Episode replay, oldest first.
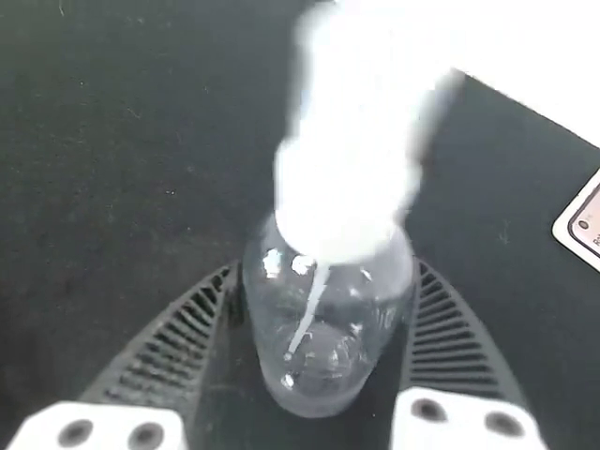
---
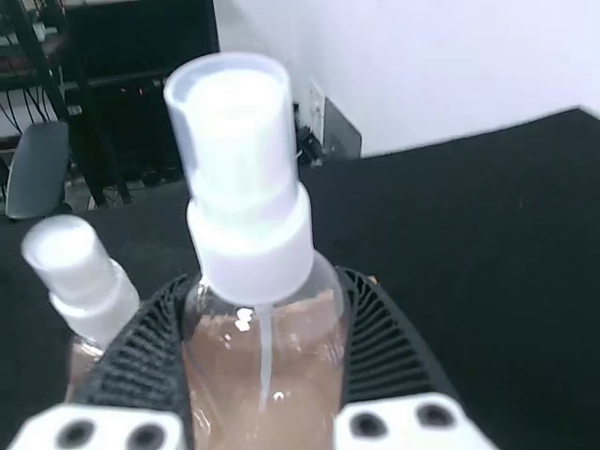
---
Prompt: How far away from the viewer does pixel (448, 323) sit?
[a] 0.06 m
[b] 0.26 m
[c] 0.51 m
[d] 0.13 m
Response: [b] 0.26 m

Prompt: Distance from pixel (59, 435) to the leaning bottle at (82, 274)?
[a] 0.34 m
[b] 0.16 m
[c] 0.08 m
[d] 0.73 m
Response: [c] 0.08 m

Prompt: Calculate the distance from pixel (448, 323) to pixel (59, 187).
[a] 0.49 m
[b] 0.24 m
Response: [a] 0.49 m

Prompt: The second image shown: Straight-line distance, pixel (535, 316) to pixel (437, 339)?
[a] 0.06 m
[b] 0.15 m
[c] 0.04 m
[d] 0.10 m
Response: [a] 0.06 m

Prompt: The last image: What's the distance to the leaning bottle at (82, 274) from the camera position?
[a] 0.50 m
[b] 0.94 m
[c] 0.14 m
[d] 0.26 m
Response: [c] 0.14 m

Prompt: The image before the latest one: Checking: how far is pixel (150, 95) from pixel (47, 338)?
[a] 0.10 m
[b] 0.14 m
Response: [b] 0.14 m

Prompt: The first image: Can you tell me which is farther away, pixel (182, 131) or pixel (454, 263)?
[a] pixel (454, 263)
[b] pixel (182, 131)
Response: [b] pixel (182, 131)

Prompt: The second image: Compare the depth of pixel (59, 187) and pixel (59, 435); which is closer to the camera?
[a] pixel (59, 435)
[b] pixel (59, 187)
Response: [a] pixel (59, 435)

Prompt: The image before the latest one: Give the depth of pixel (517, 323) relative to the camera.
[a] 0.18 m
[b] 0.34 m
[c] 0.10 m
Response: [a] 0.18 m

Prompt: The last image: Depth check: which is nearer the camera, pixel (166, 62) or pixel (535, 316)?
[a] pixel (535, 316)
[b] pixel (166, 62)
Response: [a] pixel (535, 316)

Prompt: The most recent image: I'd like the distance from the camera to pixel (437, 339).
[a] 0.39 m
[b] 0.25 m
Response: [b] 0.25 m

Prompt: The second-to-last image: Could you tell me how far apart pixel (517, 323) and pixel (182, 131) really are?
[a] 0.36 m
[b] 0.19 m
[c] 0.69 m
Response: [b] 0.19 m

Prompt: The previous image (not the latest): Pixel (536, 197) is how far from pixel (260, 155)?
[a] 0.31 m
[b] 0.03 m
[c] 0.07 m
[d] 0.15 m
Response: [d] 0.15 m

